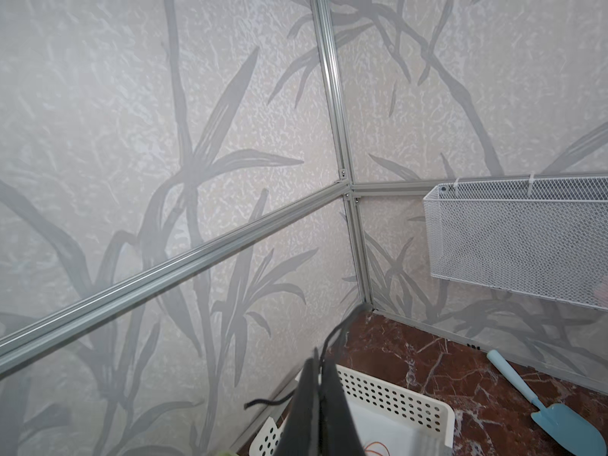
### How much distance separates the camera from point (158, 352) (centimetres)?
~46.1 cm

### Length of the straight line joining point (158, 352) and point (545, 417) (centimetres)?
~69.3 cm

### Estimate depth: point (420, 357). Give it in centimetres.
~61.0 cm

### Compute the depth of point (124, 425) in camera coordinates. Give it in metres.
~0.434 m

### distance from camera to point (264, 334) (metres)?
~0.614 m

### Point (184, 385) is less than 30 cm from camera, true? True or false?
false

